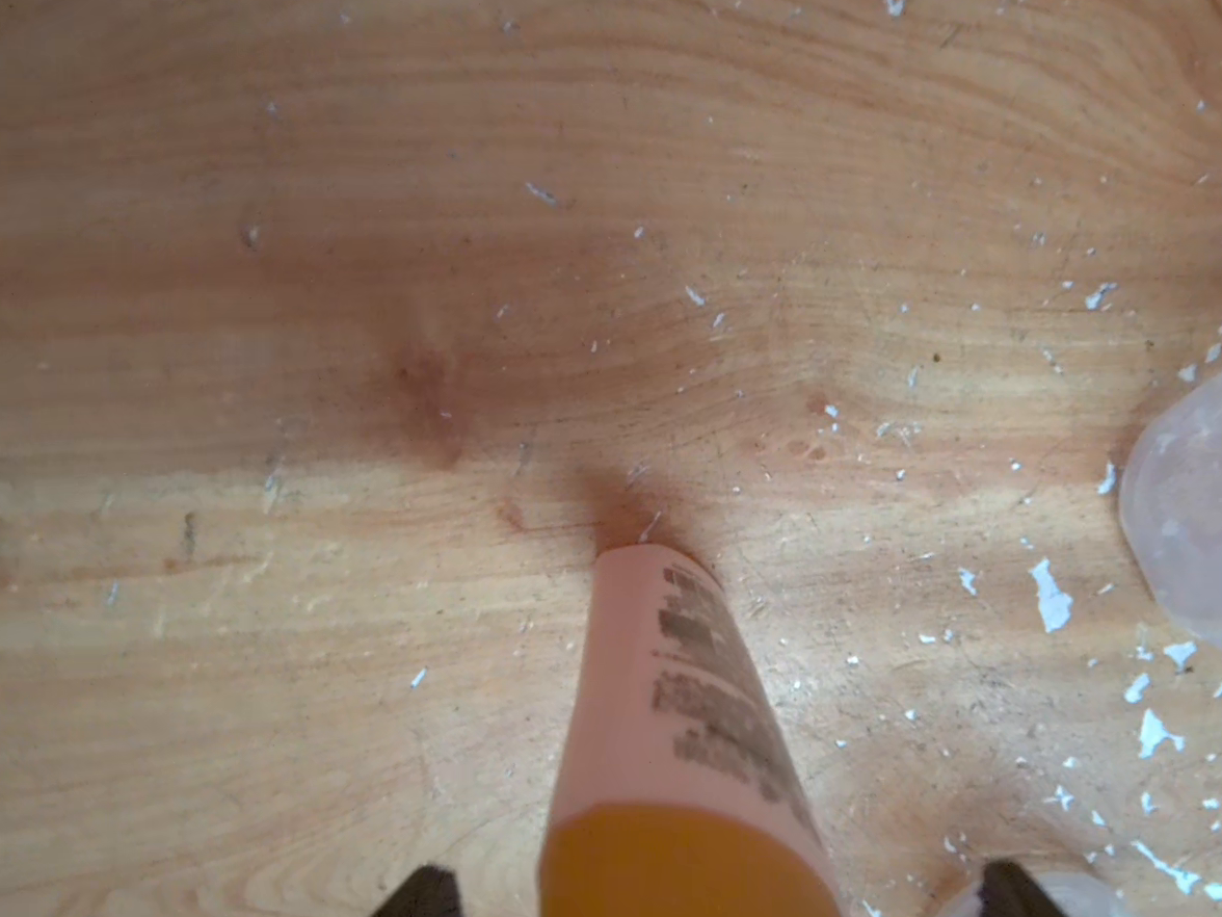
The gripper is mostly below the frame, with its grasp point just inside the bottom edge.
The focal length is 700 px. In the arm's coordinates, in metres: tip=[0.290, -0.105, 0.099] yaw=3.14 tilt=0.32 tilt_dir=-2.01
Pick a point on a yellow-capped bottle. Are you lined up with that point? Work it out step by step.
Yellow-capped bottle: pixel (681, 722)
Spot straight below the gripper: (671, 648)
Offset right in the image ≈ -0.005 m
Offset up in the image ≈ 0.025 m (measured in the arm's xy plane; from this camera angle, the point appears below the landing spot)
Image right, in the arm's axes = (cos(yaw), sin(yaw)) = (cos(3.14), sin(3.14)) = (-1.000, 0.002)
Image up, in the arm's axes = (-sin(yaw), cos(yaw)) = (-0.002, -1.000)
Move = offset right × image right + offset up × image up = -0.005 × (-1.000, 0.002) + 0.025 × (-0.002, -1.000) = (0.005, -0.025) m
Goal = tip + move = (0.290, -0.105) + (0.005, -0.025) = (0.295, -0.130) m
Length of the move = √(0.005² + (-0.025)²) = 0.025 m
Lined up (within 0.02 m)? 0.025 ≥ 0.02, so no
